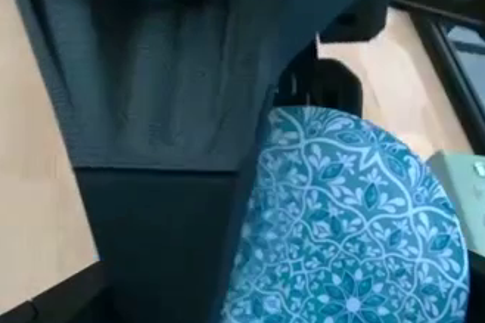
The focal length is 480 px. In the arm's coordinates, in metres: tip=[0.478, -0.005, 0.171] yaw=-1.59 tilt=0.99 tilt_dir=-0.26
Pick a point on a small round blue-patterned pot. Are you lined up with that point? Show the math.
Small round blue-patterned pot: pixel (348, 295)
Where the gripper would land, going straight down: (299, 263)
Offset right in the image: about -0.002 m
Offset up in the image: about -0.016 m
Image right, in the arm's axes = (cos(yaw), sin(yaw)) = (cos(-1.59), sin(-1.59)) = (-0.019, -1.000)
Image up, in the arm's axes = (-sin(yaw), cos(yaw)) = (1.000, -0.019)
Move = offset right * image right + offset up * image up = -0.002 * (-0.019, -1.000) + (-0.016) * (1.000, -0.019) = (-0.016, 0.002) m
Goal = tip + move = (0.478, -0.005) + (-0.016, 0.002) = (0.462, -0.003) m
Length of the move = sqrt((-0.016)^2 + 0.002^2) = 0.016 m
Lined up (within 0.02 m)? 0.016 < 0.02, so yes
